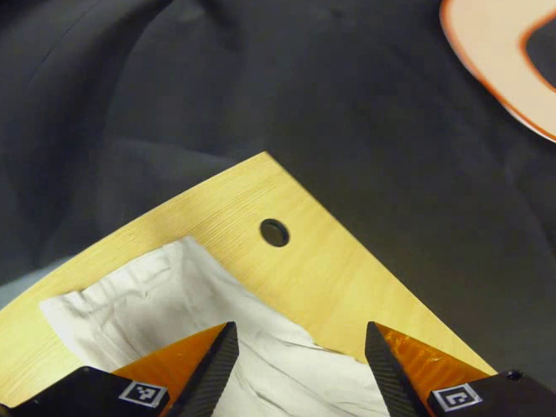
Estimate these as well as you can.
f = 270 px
### I need to know if pixel (88, 105) is closer than 0.6 meters to the camera.
[1] No
[2] Yes
2

### Compared with pixel (316, 17), is pixel (113, 185) closer to the camera?
[1] No
[2] Yes
1

### Tell me how far into the scene pixel (210, 190) sits, measured from the camera.
[1] 0.14 meters
[2] 0.83 meters
[3] 0.25 meters
[4] 0.46 meters
4

### What is the Euclidean distance between pixel (88, 105) and pixel (316, 17)?
[1] 0.41 meters
[2] 0.80 meters
1

### how far away is pixel (177, 209) from the camera in this shot
[1] 0.40 meters
[2] 0.59 meters
1

### What's the camera's distance to pixel (327, 411)?
[1] 0.28 meters
[2] 0.19 meters
1

### distance from camera to pixel (105, 57)?
[1] 0.44 meters
[2] 0.20 meters
[3] 0.30 meters
3

